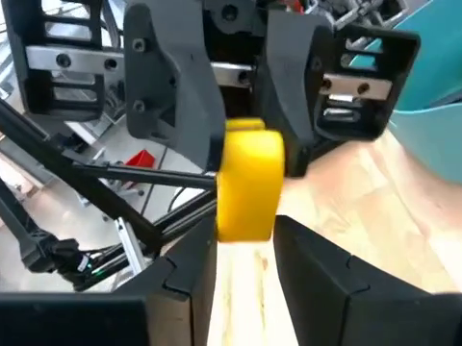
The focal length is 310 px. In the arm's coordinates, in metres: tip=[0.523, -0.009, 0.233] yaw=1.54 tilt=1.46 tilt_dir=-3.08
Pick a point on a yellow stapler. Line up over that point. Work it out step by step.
Yellow stapler: at (248, 183)
Where the gripper would land: (245, 228)
Error right in the picture: about 0.014 m
Error up in the picture: about -0.011 m (measured parallel to the ground, though from here the point appears above the landing spot)
Picture right, in the arm's axes = (cos(yaw), sin(yaw)) = (cos(1.54), sin(1.54)) = (0.031, 1.000)
Picture up, in the arm's axes = (-sin(yaw), cos(yaw)) = (-1.000, 0.031)
Move = error right * picture right + error up * picture up = 0.014 * (0.031, 1.000) + (-0.011) * (-1.000, 0.031) = (0.011, 0.014) m
New position = tip + move = (0.523, -0.009) + (0.011, 0.014) = (0.534, 0.005) m
Distance to move = sqrt(0.011^2 + 0.014^2) = 0.018 m
Lined up before the move (within 0.02 m)? 0.018 < 0.02, so yes
